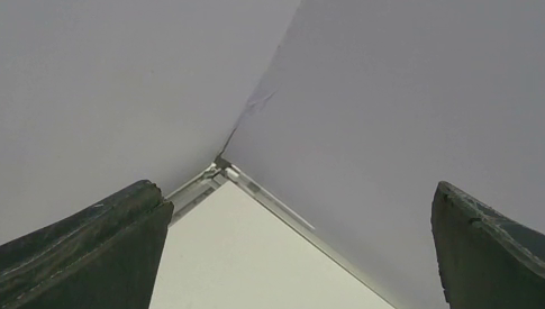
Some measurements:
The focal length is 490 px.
what is distance of point 97,167 to the camera
Use a full sentence.
In this image, the depth of point 97,167 is roughly 0.531 m.
I want to know how far point 299,290 is from the camera. Use a full sentence.
From the lens, point 299,290 is about 0.743 m away.
please estimate depth for point 275,164
Use a full sentence.
The estimated depth of point 275,164 from the camera is 0.854 m.
distance from camera to point 520,145? Use a full sentence.
Point 520,145 sits 0.631 m from the camera.
Point 396,256 is how far from the camera? Use a full sentence.
Point 396,256 is at a depth of 0.805 m.
Please tell me whether point 251,169 or point 475,238 is farther from the camera. Use a full sentence.
Of the two, point 251,169 and point 475,238, the farther is point 251,169.
What's the 3D distance point 251,169 to point 396,256? Use a full sentence.
Going straight from point 251,169 to point 396,256 covers 0.295 m.
